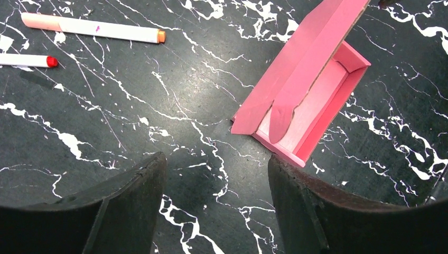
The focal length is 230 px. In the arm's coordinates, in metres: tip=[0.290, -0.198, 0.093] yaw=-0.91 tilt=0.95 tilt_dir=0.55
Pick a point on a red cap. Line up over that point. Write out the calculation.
Red cap: at (52, 61)
Spot straight below the gripper: (205, 152)
Offset right in the picture ≈ -0.138 m
Offset up in the picture ≈ 0.081 m
Picture right, in the arm's axes = (cos(yaw), sin(yaw)) = (cos(-0.91), sin(-0.91)) = (0.614, -0.790)
Picture up, in the arm's axes = (-sin(yaw), cos(yaw)) = (0.790, 0.614)
Move = offset right × picture right + offset up × picture up = -0.138 × (0.614, -0.790) + 0.081 × (0.790, 0.614) = (-0.021, 0.159) m
Target = tip + move = (0.290, -0.198) + (-0.021, 0.159) = (0.269, -0.039) m
Length of the move = √((-0.021)² + 0.159²) = 0.160 m
Lined up before moving (within 0.02 m)? 0.160 ≥ 0.02, so no
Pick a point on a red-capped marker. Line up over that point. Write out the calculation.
Red-capped marker: at (19, 57)
Spot straight below the gripper: (205, 152)
Offset right in the picture ≈ -0.165 m
Offset up in the picture ≈ 0.083 m
Picture right, in the arm's axes = (cos(yaw), sin(yaw)) = (cos(-0.91), sin(-0.91)) = (0.614, -0.790)
Picture up, in the arm's axes = (-sin(yaw), cos(yaw)) = (0.790, 0.614)
Move = offset right × picture right + offset up × picture up = -0.165 × (0.614, -0.790) + 0.083 × (0.790, 0.614) = (-0.036, 0.181) m
Target = tip + move = (0.290, -0.198) + (-0.036, 0.181) = (0.254, -0.017) m
Length of the move = √((-0.036)² + 0.181²) = 0.185 m
Lined up before moving (within 0.02 m)? 0.185 ≥ 0.02, so no
